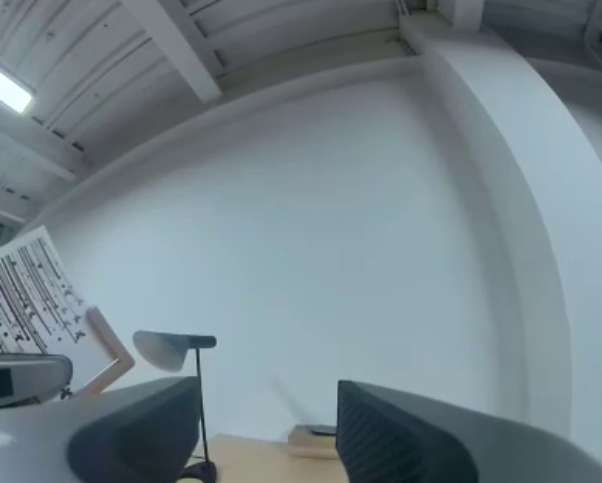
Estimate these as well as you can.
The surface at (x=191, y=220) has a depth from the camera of 48.3 in.
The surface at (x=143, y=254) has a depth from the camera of 48.9 in.
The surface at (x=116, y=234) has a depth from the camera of 54.2 in.
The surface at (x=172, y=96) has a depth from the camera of 62.1 in.
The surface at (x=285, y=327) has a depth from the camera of 36.3 in.
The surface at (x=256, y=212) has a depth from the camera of 44.8 in.
